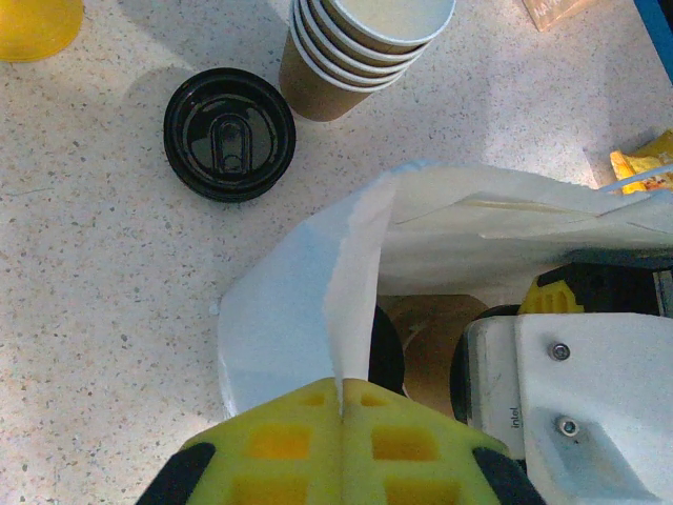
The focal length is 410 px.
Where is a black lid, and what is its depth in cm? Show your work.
Position in the image: (229, 137)
Endpoints: (229, 68), (229, 201)
Span in pixels = 201 − 68 = 133 px
True span ≈ 9.2 cm
Distance = focal length × true span / span in pixels = 410 × 9.2 / 133 = 28.4 cm
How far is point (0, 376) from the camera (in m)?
0.26
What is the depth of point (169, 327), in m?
0.30
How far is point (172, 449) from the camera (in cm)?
28.9
